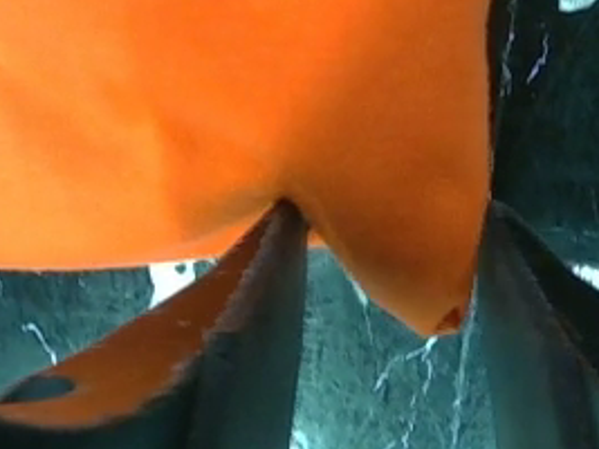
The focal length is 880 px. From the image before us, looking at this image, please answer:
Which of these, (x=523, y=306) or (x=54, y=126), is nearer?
(x=523, y=306)

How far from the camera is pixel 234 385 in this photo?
0.295 ft

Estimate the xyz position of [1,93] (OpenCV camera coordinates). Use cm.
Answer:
(-5.0, -2.2, 15.2)

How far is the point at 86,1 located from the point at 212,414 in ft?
0.273

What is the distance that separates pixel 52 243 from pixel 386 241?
0.202ft

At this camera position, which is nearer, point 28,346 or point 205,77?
point 205,77

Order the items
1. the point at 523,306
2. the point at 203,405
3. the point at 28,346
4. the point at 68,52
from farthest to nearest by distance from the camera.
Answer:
the point at 28,346
the point at 68,52
the point at 523,306
the point at 203,405

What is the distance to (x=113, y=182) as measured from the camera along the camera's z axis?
0.155 meters

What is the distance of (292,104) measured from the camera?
0.455ft

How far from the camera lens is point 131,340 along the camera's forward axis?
0.094m

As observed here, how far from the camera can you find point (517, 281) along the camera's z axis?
10.7 cm

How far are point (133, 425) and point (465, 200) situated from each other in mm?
89

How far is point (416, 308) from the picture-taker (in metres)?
0.152

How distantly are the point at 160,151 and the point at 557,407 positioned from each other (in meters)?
0.089

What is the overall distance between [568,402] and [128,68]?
0.095 m

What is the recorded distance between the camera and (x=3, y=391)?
203 mm

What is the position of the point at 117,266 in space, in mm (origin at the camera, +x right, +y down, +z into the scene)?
(-33, 7, 167)

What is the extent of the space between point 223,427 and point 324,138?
6.4 centimetres

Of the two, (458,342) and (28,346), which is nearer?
(458,342)

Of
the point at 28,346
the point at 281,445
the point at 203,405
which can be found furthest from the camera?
the point at 28,346

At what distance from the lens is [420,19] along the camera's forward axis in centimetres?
12.9

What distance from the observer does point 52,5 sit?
143mm

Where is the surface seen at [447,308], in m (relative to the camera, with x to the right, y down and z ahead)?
(0.025, 0.014, 0.150)
